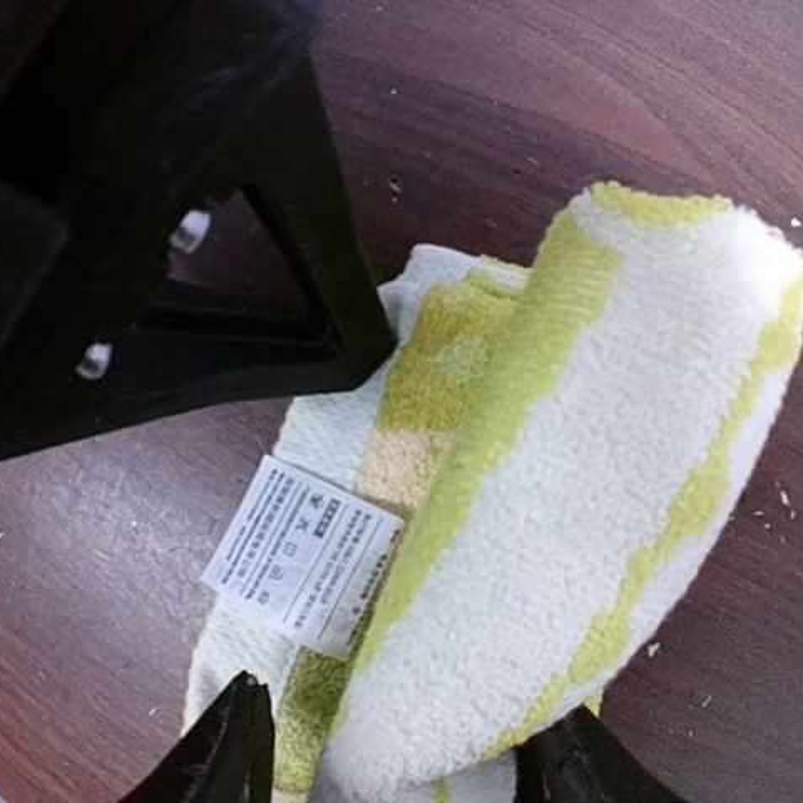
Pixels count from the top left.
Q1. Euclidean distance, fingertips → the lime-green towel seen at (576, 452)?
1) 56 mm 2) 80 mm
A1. 1)

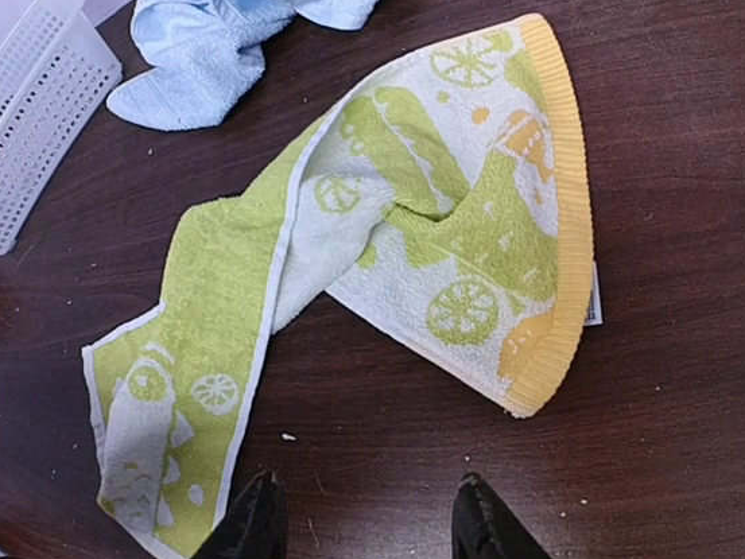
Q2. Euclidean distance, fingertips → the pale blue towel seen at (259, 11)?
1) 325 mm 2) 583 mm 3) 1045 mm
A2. 1)

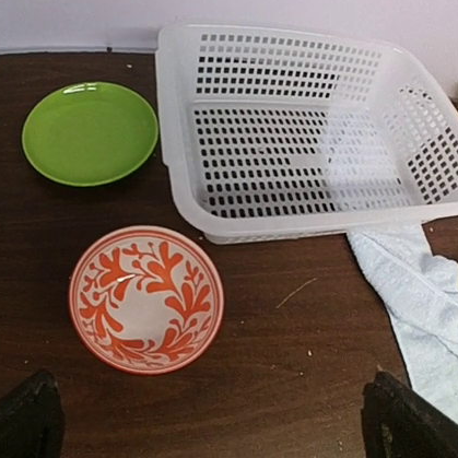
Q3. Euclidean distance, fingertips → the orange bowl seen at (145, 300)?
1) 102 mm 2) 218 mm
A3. 2)

